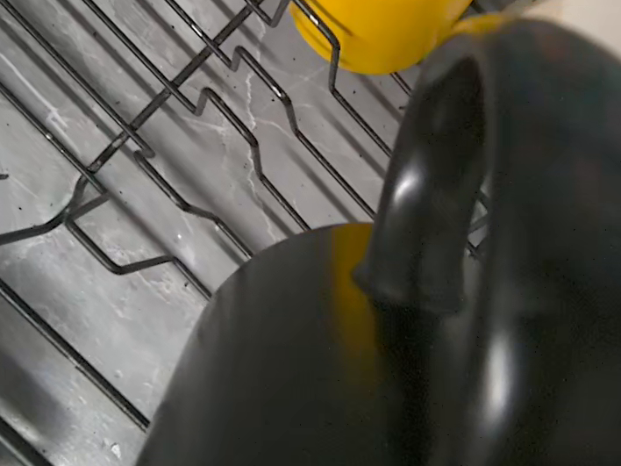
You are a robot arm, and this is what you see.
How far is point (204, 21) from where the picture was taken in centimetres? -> 28.6 cm
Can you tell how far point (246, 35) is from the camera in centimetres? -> 28.7 cm
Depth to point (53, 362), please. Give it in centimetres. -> 28.4 cm
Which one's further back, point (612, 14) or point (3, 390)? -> point (3, 390)
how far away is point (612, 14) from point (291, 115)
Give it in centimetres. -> 15.2 cm
